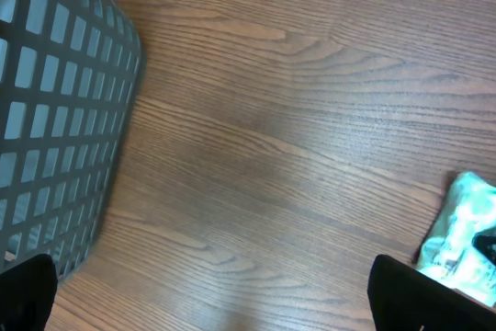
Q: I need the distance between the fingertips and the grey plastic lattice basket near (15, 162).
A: around 18.5 centimetres
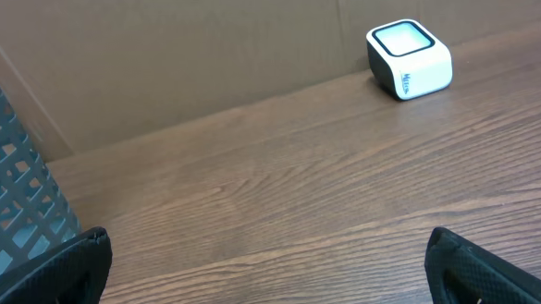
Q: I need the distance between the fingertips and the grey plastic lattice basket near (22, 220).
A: around 28.7 centimetres
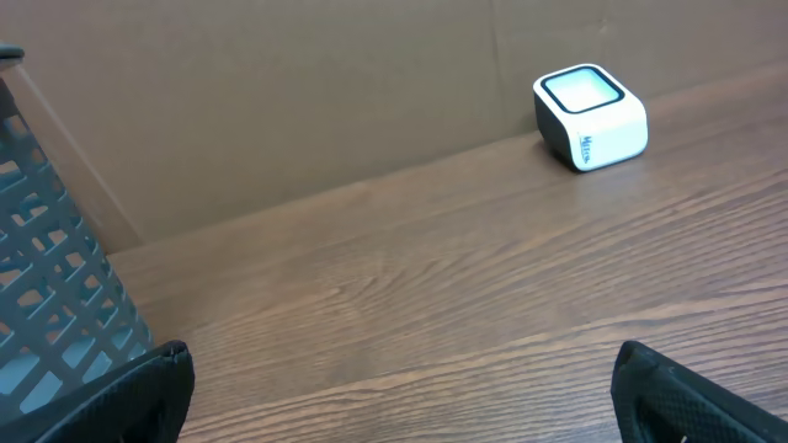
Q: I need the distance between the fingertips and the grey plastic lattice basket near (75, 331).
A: around 28.8 centimetres
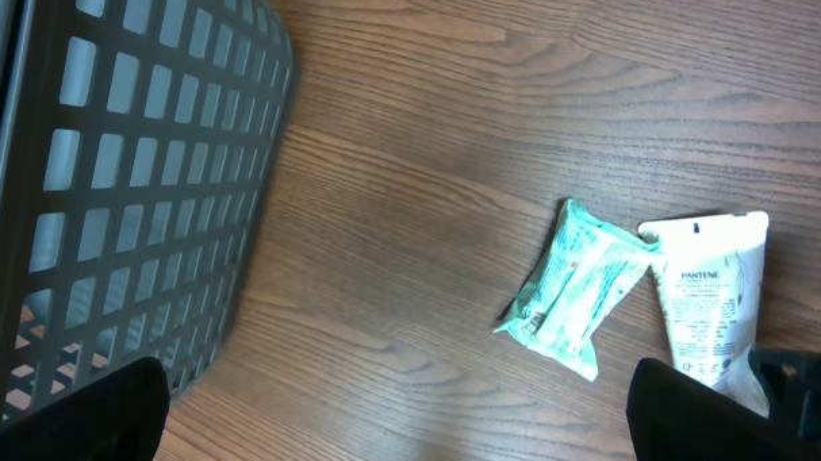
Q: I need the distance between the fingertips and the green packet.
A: around 29.3 centimetres
